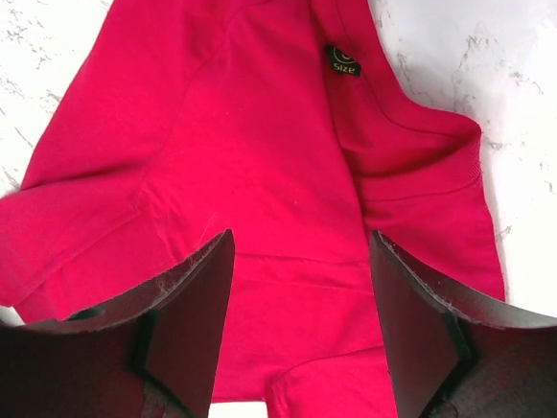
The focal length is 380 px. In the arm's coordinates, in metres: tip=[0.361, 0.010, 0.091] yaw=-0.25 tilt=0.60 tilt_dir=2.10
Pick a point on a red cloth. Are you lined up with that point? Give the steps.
Red cloth: at (205, 120)
Spot straight below the gripper: (357, 174)
Gap right in the picture ~ -0.099 m
Gap up in the picture ~ 0.020 m
Picture right, in the arm's axes = (cos(yaw), sin(yaw)) = (cos(-0.25), sin(-0.25)) = (0.969, -0.247)
Picture up, in the arm's axes = (-sin(yaw), cos(yaw)) = (0.247, 0.969)
Move = gap right * picture right + gap up * picture up = -0.099 * (0.969, -0.247) + 0.020 * (0.247, 0.969) = (-0.091, 0.044) m
Goal = tip + move = (0.361, 0.010) + (-0.091, 0.044) = (0.270, 0.054) m
Length of the move = sqrt((-0.091)**2 + 0.044**2) = 0.101 m
Lined up (within 0.02 m)? 0.101 >= 0.02, so no
